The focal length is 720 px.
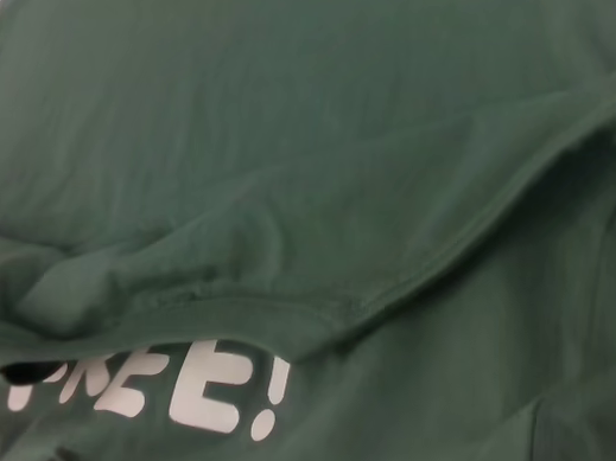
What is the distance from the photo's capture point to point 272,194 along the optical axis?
329mm

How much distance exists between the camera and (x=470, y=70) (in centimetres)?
31.1

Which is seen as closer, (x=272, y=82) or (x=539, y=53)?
(x=539, y=53)

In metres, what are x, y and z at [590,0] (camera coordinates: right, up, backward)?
(0.114, 0.093, -0.292)

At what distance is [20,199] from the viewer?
0.444 meters

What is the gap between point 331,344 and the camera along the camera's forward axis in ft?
0.949

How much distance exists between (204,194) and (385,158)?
101 mm

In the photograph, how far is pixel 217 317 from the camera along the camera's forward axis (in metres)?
0.324

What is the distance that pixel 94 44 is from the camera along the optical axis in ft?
1.551

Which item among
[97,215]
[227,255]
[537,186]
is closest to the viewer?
[537,186]

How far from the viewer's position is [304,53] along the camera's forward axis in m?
0.371

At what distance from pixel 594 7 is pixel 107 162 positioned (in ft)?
0.874

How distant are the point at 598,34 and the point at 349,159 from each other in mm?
112

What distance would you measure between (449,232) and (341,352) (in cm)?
6.4

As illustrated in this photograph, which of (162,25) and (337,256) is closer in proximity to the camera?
(337,256)

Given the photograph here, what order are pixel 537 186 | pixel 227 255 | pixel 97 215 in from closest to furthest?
pixel 537 186
pixel 227 255
pixel 97 215

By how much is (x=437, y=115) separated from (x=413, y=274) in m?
0.075

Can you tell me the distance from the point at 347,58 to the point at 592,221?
0.487 ft

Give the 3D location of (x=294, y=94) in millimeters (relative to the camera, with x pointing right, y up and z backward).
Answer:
(-7, 69, -365)

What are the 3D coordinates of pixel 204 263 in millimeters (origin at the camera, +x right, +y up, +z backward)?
(-48, -16, -336)

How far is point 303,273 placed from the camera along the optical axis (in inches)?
12.32

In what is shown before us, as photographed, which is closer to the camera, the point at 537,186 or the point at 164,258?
the point at 537,186

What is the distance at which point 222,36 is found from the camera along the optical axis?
1.338 feet
